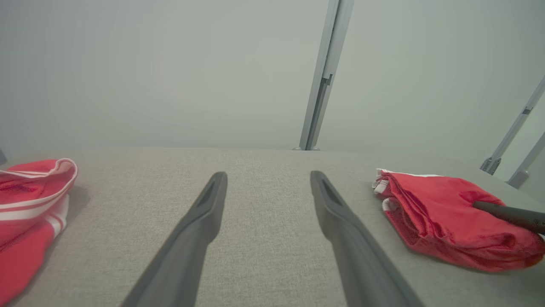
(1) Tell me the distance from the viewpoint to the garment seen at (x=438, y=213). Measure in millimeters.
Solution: Maybe 237 mm.
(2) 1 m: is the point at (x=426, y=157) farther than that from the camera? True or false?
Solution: False
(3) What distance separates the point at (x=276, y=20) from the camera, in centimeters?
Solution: Looks like 55.6 cm.
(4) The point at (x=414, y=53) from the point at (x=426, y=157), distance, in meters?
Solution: About 0.380 m apart.
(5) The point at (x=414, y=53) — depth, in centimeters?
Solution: The depth is 66.6 cm.
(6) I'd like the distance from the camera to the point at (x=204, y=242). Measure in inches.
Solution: Close to 2.9 in.
